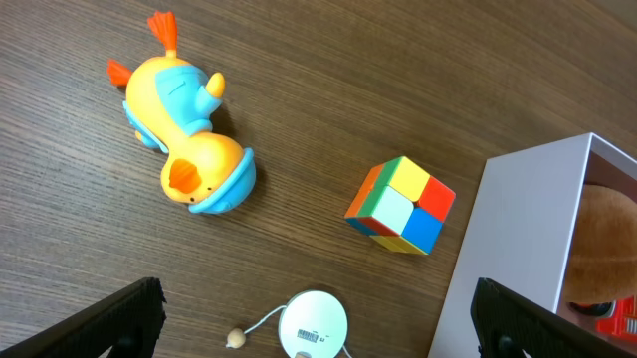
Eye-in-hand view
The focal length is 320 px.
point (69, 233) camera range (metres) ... 0.202
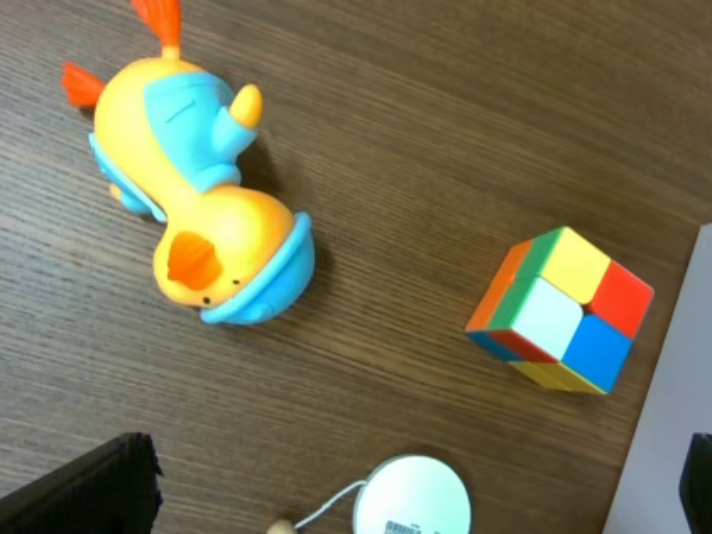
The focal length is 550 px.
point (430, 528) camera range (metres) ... 0.226
